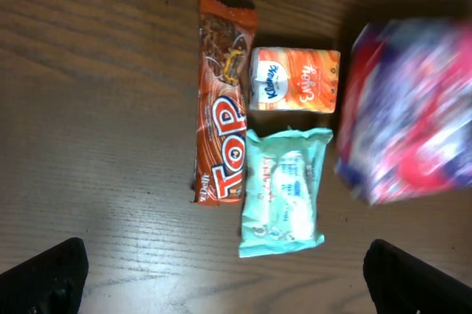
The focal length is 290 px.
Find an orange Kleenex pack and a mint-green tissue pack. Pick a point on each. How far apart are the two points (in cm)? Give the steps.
Orange Kleenex pack: at (292, 73), depth ≈ 24.3 cm
Mint-green tissue pack: at (285, 155), depth ≈ 25.4 cm
Difference across the image ≈ 6.8 cm
Depth difference = 25.4 - 24.3 = 1.1 cm
Distance = √(difference across the image² + depth difference²) = √(6.8² + 1.1²) = 6.9 cm
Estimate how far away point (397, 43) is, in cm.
22.5
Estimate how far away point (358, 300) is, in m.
0.36
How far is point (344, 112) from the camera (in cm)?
27.4
